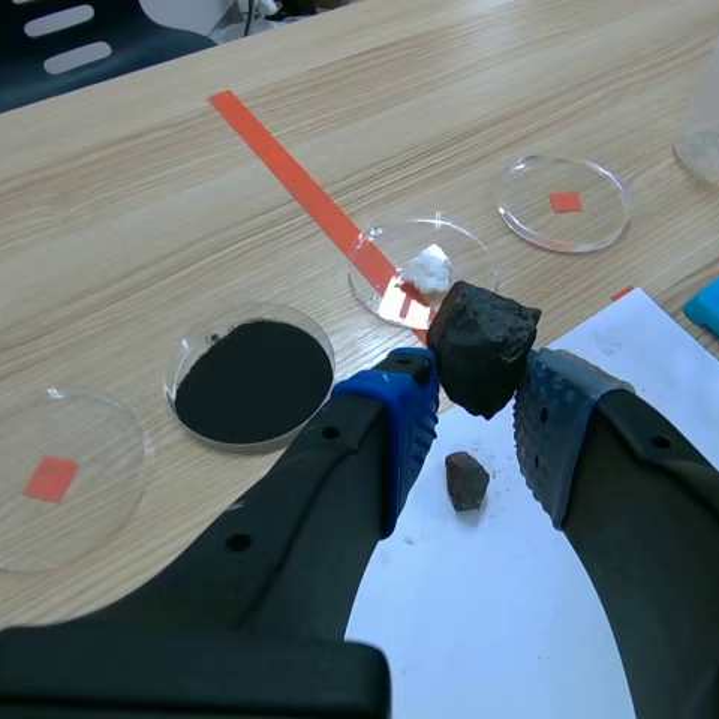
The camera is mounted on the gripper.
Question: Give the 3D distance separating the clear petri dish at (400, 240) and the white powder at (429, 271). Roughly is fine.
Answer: 4 cm

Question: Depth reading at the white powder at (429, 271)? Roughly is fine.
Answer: 34 cm

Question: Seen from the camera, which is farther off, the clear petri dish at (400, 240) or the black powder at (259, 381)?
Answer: the clear petri dish

